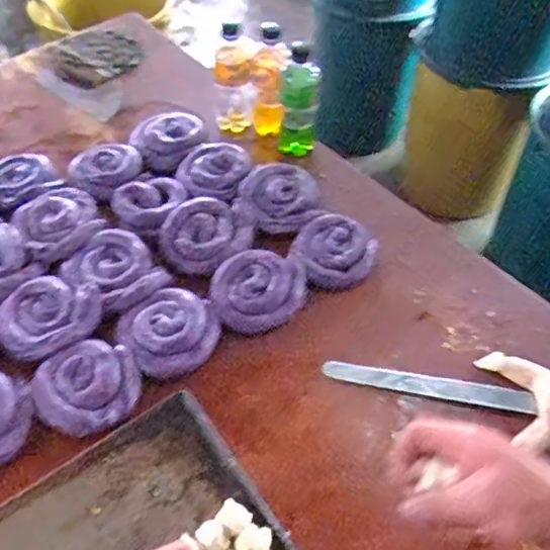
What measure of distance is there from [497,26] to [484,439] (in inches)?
64.07

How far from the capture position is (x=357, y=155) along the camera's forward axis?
2365 mm

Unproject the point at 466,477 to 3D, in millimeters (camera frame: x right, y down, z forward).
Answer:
(142, 150, 424)

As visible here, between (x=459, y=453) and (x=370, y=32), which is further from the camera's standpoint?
(x=370, y=32)

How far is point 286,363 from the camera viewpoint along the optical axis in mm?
676

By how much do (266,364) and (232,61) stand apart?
0.47m

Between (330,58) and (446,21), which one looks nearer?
(446,21)

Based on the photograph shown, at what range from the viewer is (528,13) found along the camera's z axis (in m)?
1.55

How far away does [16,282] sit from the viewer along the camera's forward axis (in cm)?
71.9

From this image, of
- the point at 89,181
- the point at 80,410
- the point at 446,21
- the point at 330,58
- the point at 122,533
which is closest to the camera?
the point at 122,533

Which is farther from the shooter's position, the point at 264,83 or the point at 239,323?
the point at 264,83

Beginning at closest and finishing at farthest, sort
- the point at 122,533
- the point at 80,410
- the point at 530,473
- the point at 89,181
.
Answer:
the point at 530,473
the point at 122,533
the point at 80,410
the point at 89,181

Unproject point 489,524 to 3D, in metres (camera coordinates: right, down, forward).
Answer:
(0.155, 0.180, 0.413)

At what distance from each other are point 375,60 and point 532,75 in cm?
51.3

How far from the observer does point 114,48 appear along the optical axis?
1061mm

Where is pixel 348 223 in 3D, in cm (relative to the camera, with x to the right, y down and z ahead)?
(9.7, -6.8, 76.1)

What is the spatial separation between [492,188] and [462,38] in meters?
0.50

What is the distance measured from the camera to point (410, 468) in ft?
1.48

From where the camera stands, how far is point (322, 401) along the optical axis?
25.66 inches

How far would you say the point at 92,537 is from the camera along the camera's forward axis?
1.772 feet

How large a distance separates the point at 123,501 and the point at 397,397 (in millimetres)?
309

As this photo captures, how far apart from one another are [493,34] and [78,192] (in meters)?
1.48

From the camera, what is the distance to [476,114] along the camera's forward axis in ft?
5.79
